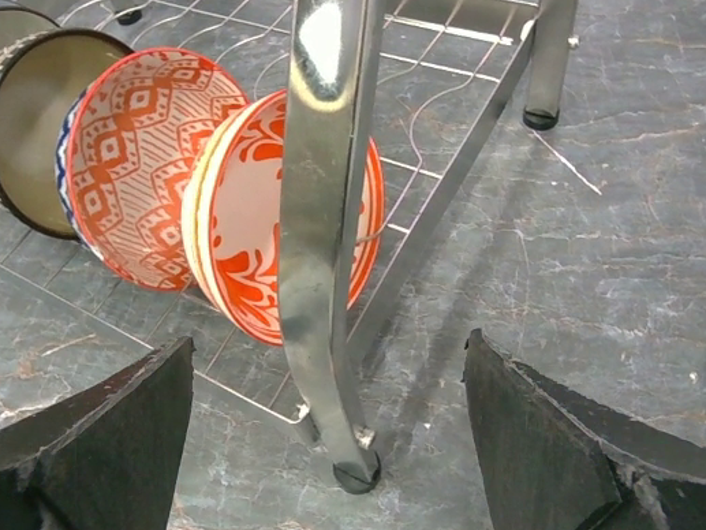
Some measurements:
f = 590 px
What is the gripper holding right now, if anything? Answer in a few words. Nothing, it's empty
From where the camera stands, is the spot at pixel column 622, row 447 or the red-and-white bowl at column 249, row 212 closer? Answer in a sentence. Between the spot at pixel column 622, row 447 and the red-and-white bowl at column 249, row 212, the lens is nearest to the spot at pixel column 622, row 447.
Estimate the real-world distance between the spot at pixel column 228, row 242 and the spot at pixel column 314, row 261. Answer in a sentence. The vector from the spot at pixel column 228, row 242 to the spot at pixel column 314, row 261 has a length of 3.3in.
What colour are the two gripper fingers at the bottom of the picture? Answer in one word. Black
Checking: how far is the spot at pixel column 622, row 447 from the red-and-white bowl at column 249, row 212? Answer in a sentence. The vector from the spot at pixel column 622, row 447 to the red-and-white bowl at column 249, row 212 has a length of 7.1in.
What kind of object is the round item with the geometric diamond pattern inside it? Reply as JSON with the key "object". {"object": "bowl"}
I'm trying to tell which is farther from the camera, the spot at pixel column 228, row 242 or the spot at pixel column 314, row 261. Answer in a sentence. From the camera's viewpoint, the farther of the spot at pixel column 228, row 242 and the spot at pixel column 314, row 261 is the spot at pixel column 228, row 242.
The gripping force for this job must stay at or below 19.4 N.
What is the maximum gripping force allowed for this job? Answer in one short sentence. The maximum gripping force is 19.4 N.
